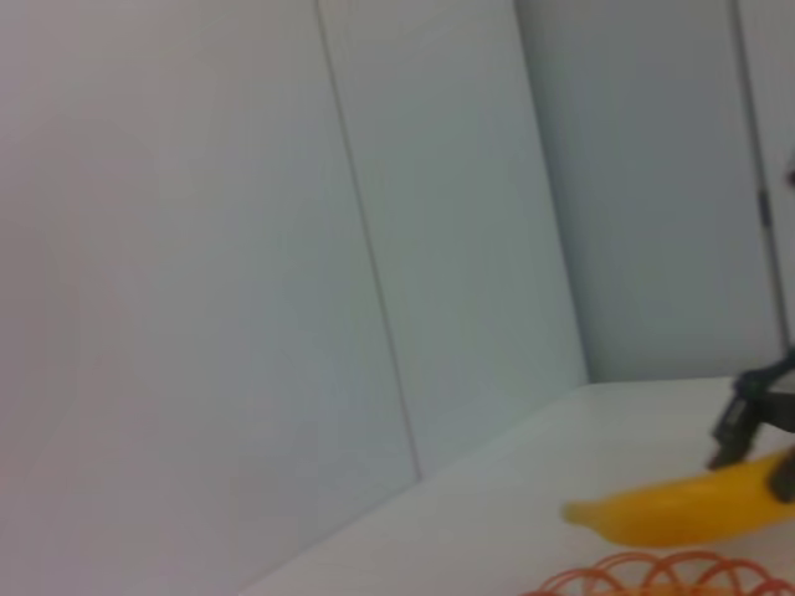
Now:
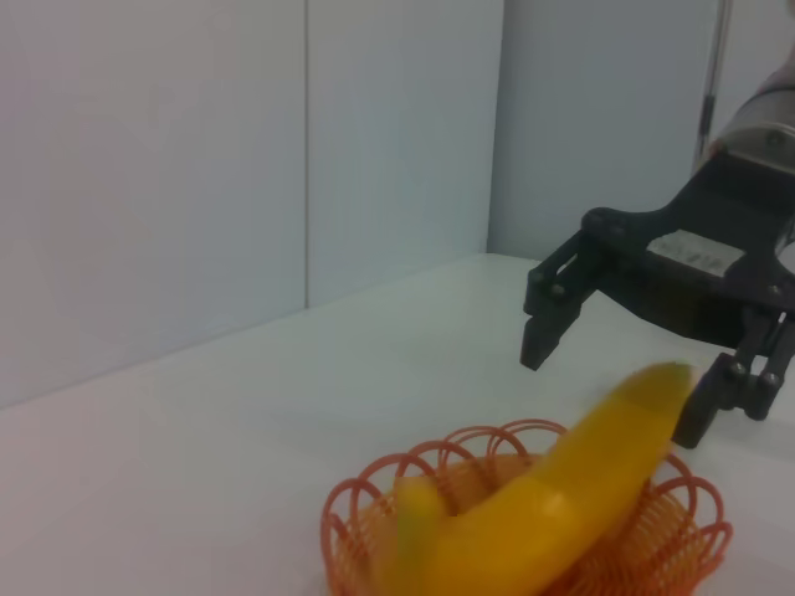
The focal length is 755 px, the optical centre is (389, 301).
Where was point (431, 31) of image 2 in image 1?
[479, 205]
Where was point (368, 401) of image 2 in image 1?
[486, 562]
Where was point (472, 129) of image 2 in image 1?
[542, 275]
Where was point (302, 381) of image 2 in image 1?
[423, 553]
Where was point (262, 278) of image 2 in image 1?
[373, 460]
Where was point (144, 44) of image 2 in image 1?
[235, 290]
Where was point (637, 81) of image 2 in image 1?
[686, 195]
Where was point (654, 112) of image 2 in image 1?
[710, 219]
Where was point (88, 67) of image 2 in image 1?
[194, 322]
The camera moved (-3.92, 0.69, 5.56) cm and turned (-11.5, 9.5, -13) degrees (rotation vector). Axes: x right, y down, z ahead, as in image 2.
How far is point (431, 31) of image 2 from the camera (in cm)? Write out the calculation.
Same point in image 1: (479, 205)
Lens distortion: small
Corrected for the turn = (479, 205) rotated by (11.5, -9.5, 13) degrees = (393, 57)
Disparity in x = 393 - 431 = -38 px
Pixels from centre = 393 - 389 = 4 px
Depth = (focal length · move right - pixels from centre · move ahead) / disparity = (755 · (-3.92) - 4 · 5.56) / (-38) = (-2959.6 - 22.24) / (-38) = -2981.84 / (-38) = 78.5 cm
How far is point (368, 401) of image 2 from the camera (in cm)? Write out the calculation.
Same point in image 1: (486, 562)
Lens distortion: small
Corrected for the turn = (486, 562) rotated by (11.5, -9.5, 13) degrees = (318, 402)
Disparity in x = 318 - 368 = -50 px
Pixels from centre = 318 - 389 = -71 px
Depth = (focal length · move right - pixels from centre · move ahead) / disparity = (755 · (-3.92) - (-71) · 5.56) / (-50) = (-2959.6 - (-394.76)) / (-50) = -2564.84 / (-50) = 51.3 cm
